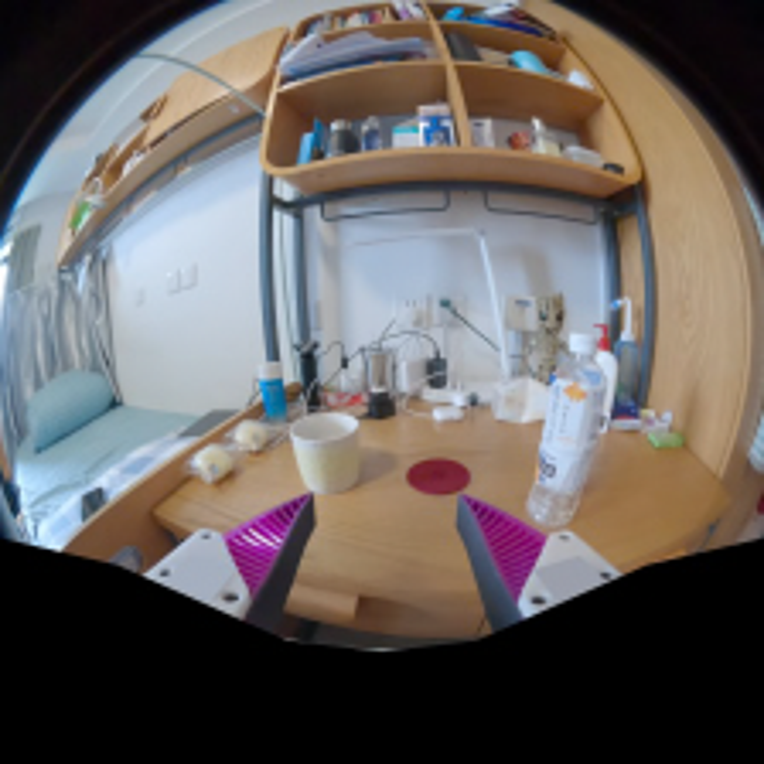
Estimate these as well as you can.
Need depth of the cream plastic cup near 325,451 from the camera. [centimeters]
Approx. 34.2 centimeters.

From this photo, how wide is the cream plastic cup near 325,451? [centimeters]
Approx. 8.1 centimeters.

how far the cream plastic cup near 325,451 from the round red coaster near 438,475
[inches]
Approx. 6.3 inches.

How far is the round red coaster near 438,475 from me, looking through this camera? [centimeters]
Approx. 39.3 centimeters.

